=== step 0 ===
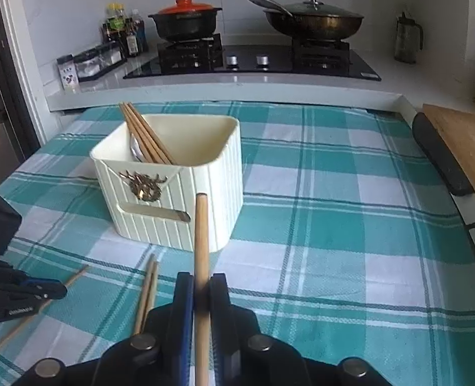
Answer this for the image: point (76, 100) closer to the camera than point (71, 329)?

no

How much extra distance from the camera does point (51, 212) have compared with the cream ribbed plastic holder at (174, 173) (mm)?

142 millimetres

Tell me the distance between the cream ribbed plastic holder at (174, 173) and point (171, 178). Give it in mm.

9 millimetres

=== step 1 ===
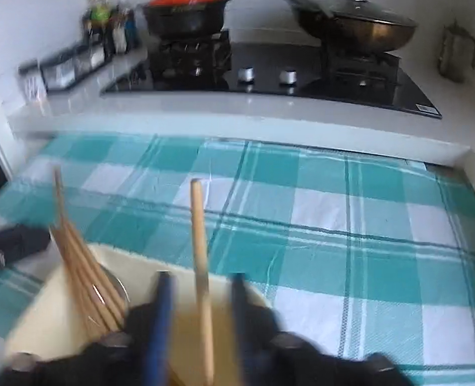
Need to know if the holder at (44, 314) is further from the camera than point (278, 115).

no

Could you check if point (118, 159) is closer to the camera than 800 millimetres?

yes

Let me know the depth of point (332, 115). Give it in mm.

527 millimetres

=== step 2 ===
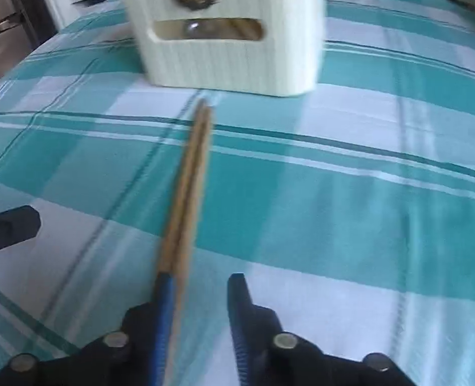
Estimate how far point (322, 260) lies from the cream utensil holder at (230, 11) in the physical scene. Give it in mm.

174 millimetres

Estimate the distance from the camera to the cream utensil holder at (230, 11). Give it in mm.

194 millimetres

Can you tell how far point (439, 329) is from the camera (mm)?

117 millimetres

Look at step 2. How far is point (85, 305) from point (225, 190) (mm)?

105 millimetres

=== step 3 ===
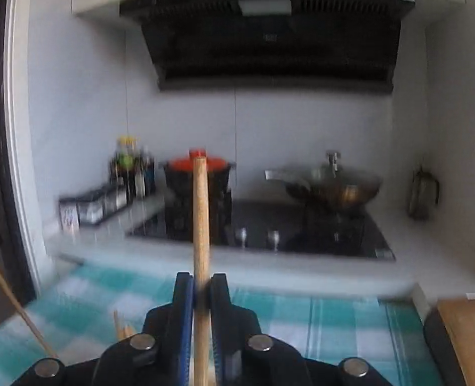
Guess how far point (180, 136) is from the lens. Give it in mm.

1266 millimetres

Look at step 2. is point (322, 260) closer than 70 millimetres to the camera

no

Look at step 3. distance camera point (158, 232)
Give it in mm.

901 millimetres

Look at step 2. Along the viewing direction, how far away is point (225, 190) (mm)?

187 millimetres

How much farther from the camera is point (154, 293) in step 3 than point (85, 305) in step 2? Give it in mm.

538 millimetres

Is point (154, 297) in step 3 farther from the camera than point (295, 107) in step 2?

yes

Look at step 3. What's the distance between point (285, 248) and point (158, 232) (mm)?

379 millimetres

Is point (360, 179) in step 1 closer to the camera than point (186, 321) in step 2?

no

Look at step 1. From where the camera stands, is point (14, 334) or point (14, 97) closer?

point (14, 334)

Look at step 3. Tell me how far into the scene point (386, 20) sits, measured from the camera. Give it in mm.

809 millimetres

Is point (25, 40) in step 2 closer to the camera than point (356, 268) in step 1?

no

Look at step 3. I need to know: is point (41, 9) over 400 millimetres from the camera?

yes

